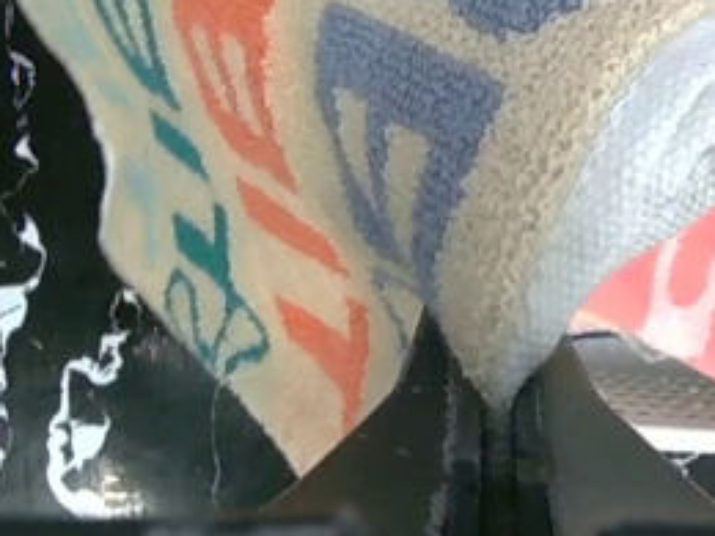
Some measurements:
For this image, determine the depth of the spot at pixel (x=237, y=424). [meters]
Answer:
about 0.475 m
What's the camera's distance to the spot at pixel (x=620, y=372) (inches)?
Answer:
about 18.9 in
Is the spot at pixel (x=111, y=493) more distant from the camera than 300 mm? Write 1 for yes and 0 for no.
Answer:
1
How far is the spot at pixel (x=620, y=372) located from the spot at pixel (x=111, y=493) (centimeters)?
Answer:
about 22.2 cm
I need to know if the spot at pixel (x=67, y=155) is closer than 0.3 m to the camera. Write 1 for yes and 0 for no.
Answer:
0
